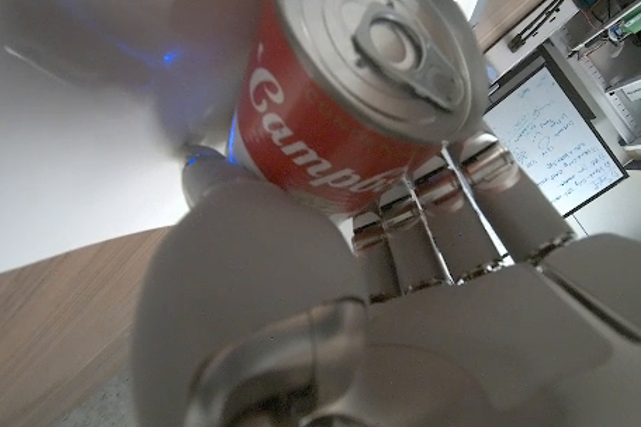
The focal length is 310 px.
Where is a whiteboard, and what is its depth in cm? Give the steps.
Location: (536, 122)
Edges: (513, 90), (593, 197)
Size in pixels = √((593 - 513)² + (197 - 90)²) = 134 px
True size ≈ 78.2 cm
Distance = focal length × true size / size in pixels = 310 × 78.2 / 134 = 180.9 cm
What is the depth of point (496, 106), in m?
1.977
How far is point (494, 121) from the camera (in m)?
1.988
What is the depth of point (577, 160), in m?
1.914
